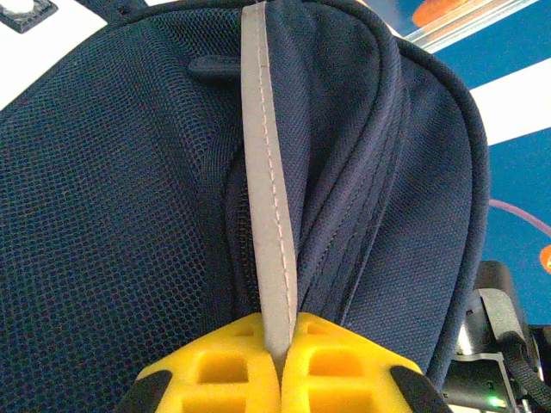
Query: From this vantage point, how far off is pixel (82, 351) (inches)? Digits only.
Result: 3.8
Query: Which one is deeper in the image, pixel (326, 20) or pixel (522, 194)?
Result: pixel (522, 194)
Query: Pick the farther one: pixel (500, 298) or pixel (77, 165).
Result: pixel (500, 298)
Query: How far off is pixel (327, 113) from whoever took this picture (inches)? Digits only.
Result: 4.3
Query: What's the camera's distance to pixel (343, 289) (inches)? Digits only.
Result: 3.9
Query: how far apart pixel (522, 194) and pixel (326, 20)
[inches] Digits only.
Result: 25.5
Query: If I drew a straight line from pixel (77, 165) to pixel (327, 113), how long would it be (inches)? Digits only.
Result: 3.5
